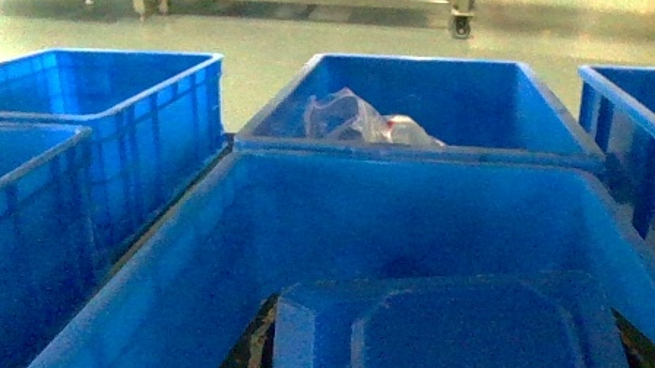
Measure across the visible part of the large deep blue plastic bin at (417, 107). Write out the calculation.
Real size ~ 34.5 cm
Opposite edges: (273, 98), (572, 118)
Size in pixels = sqrt((572 - 273)**2 + (118 - 98)**2) = 300 px
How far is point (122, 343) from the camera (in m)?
0.31
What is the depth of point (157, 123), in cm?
76.5
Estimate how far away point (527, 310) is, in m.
0.07
